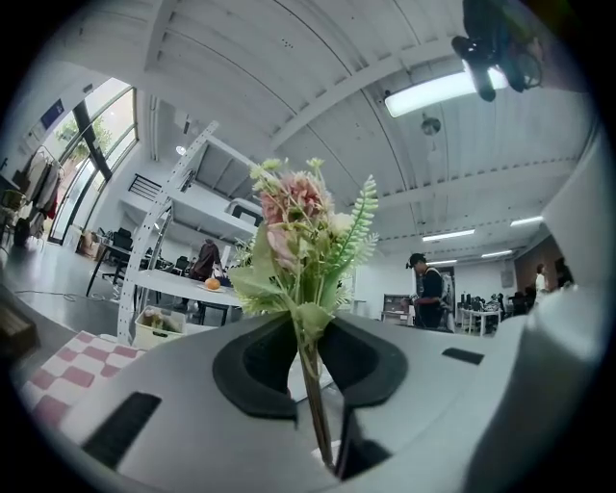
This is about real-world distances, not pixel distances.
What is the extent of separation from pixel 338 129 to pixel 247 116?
1132 millimetres

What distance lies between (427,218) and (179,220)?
429.0 centimetres

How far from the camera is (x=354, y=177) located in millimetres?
2226

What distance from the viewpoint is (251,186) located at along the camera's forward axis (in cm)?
112.4

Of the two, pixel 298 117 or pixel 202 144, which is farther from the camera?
pixel 298 117

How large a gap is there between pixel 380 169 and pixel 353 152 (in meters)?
0.529

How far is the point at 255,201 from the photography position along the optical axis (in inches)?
53.30

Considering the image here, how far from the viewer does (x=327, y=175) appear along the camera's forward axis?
90.24 inches

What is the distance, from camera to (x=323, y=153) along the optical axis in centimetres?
187.7

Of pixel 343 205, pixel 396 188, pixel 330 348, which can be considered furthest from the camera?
pixel 343 205

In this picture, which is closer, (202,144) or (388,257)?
(202,144)

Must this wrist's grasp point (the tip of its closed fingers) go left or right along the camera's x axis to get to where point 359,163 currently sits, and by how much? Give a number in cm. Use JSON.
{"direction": "right", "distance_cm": 77.8}

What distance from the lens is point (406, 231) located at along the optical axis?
11.759 feet

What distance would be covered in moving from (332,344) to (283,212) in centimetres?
10.0

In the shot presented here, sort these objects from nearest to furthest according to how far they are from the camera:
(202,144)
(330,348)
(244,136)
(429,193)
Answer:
(330,348)
(202,144)
(244,136)
(429,193)

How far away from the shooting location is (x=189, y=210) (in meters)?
0.685

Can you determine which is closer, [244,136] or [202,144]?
[202,144]

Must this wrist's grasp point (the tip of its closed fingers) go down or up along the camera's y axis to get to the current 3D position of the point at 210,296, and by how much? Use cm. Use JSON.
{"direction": "down", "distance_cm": 21.7}

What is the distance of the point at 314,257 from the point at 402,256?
5.734 meters

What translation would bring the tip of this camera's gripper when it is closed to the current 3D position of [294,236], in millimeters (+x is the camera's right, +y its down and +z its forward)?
(-17, -57, -4)

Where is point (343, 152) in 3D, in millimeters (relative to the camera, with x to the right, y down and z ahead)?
(511, -1237, 1805)

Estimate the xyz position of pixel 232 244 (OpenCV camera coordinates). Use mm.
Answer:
(-705, 25, 1298)

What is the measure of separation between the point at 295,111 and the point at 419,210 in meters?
2.962

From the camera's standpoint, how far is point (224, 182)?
3.627ft

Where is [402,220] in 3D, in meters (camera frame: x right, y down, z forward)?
(2.319, -0.516, 3.102)

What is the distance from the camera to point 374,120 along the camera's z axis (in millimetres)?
1272

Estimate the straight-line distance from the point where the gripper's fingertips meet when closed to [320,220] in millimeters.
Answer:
69
